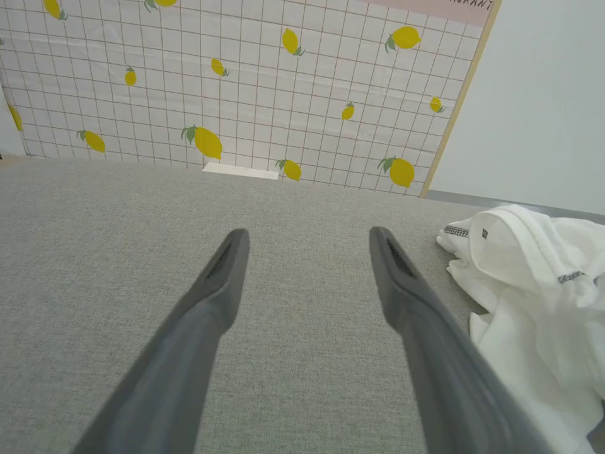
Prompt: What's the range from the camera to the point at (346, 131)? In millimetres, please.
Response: Maybe 885 mm.

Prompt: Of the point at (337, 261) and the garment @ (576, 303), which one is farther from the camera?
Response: The farther one is the point at (337, 261).

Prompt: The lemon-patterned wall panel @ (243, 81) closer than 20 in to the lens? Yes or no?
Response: No

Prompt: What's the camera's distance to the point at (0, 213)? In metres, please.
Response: Roughly 0.287 m.

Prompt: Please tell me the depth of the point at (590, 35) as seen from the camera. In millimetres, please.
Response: Roughly 883 mm from the viewpoint.

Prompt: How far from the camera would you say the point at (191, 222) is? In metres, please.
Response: The camera is 0.308 m from the point at (191, 222).

